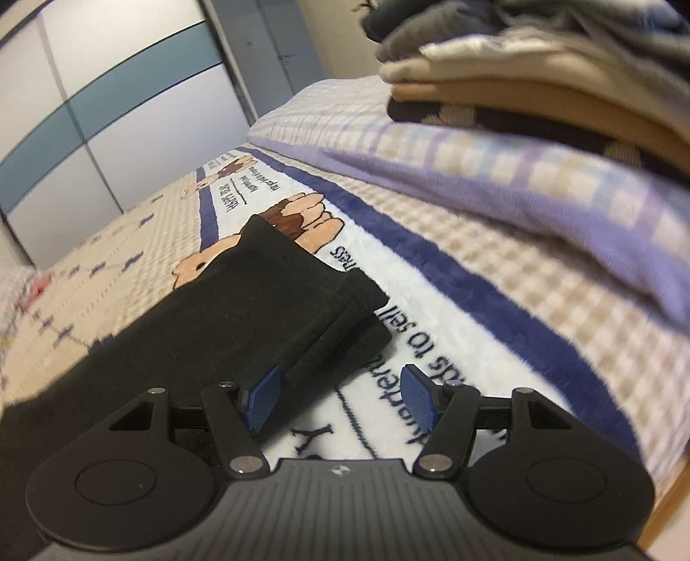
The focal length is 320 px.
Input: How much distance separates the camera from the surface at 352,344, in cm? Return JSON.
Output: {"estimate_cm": 18.5}
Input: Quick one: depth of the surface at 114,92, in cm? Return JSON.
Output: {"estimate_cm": 113.0}
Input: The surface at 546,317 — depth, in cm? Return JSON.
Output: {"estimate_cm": 16.7}
